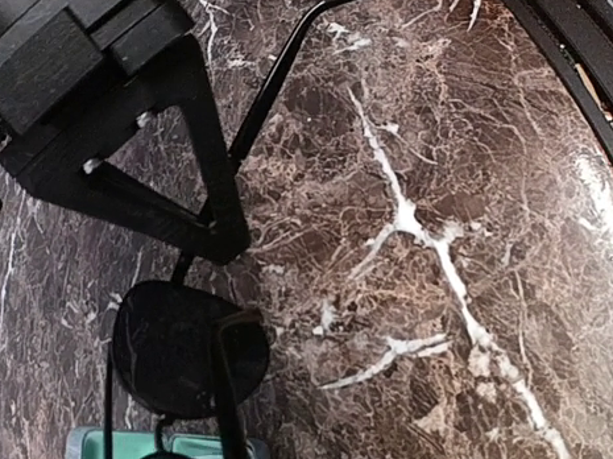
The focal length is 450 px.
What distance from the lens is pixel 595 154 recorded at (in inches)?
7.69

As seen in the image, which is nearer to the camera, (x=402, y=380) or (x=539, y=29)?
(x=402, y=380)

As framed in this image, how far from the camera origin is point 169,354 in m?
0.129

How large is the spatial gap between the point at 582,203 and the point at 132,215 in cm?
19.7

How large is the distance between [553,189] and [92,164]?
0.201 m

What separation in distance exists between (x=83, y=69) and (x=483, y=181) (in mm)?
195

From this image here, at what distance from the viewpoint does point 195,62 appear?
0.387 ft

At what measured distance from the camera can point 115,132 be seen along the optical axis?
11.7 centimetres

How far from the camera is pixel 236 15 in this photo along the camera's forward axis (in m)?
0.379

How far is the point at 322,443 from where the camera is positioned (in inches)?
8.52

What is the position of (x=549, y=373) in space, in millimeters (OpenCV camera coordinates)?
(110, 62, 176)

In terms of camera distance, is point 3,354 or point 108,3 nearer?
point 108,3

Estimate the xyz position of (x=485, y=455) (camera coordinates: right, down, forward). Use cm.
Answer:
(8.4, 10.0, 17.6)

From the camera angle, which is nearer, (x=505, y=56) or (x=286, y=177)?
(x=505, y=56)

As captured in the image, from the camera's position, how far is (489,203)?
21.7 centimetres

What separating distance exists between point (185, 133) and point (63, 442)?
0.925ft

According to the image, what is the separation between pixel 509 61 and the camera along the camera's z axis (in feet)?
0.771

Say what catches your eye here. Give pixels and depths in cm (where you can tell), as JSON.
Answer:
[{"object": "table", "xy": [442, 339], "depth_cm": 20.7}, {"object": "glasses", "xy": [189, 346]}]
